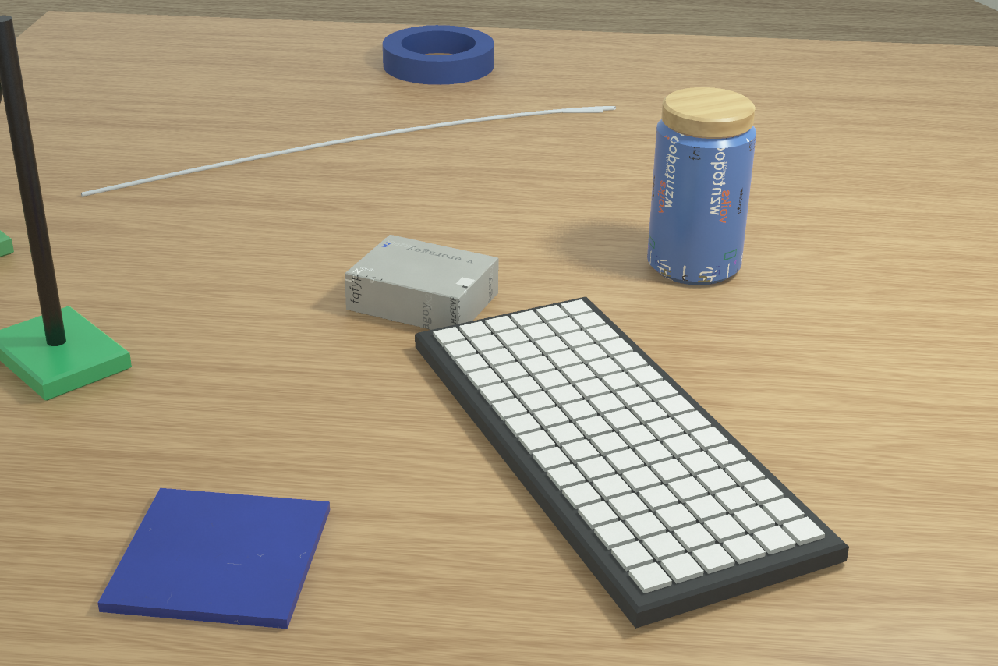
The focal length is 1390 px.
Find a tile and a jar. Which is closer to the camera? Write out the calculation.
Tile: at (217, 558), depth ≈ 73.9 cm
Jar: at (701, 185), depth ≈ 97.6 cm
Depths: 73.9 < 97.6
Closer to the camera: tile
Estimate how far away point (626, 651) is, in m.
0.69
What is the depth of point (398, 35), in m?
1.43
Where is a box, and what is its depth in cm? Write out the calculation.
Location: (421, 283)
Opposite edges: (349, 269), (491, 299)
Span in the image = sqrt((491 - 349)^2 + (299 - 269)^2) = 145 px
Actual span ≈ 10.2 cm
Distance = focal length * actual span / span in the image = 1390 * 10.2 / 145 = 97.8 cm
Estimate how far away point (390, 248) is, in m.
1.00
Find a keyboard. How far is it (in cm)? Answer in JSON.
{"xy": [627, 461], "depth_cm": 80.1}
